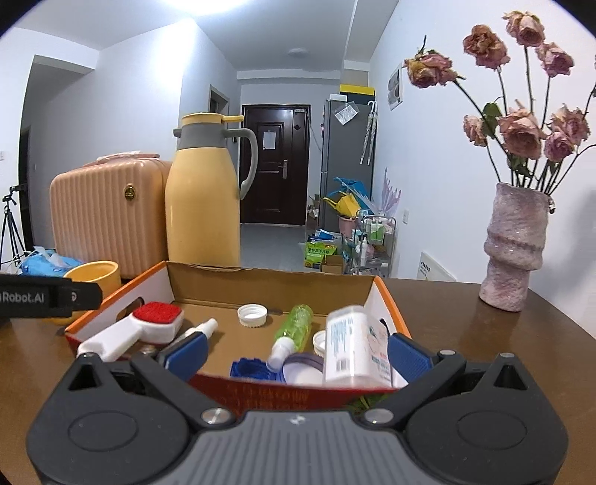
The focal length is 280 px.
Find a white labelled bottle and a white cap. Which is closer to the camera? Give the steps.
White labelled bottle: at (354, 343), depth ≈ 21.1 cm
White cap: at (252, 315), depth ≈ 37.5 cm
Compare the depths: 21.1 < 37.5
Answer: white labelled bottle
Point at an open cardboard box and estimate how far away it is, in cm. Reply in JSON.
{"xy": [387, 299], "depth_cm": 31.5}
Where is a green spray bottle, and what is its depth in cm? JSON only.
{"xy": [294, 328], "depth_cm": 31.8}
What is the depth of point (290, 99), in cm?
403.3
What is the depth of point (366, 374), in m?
0.19
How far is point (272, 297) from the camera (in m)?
0.41
